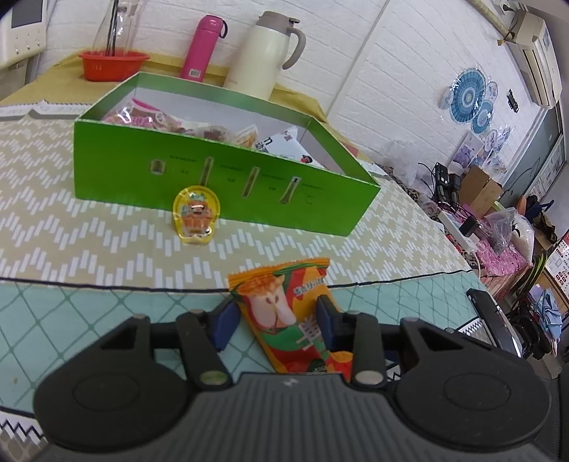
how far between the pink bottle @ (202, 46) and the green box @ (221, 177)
0.543 m.

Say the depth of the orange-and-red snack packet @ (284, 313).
0.140 m.

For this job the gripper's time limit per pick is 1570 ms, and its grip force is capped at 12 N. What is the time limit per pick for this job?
1570 ms

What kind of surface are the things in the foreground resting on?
a table with a patterned cloth

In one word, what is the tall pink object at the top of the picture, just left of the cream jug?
bottle

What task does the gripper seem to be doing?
picking up a snack packet

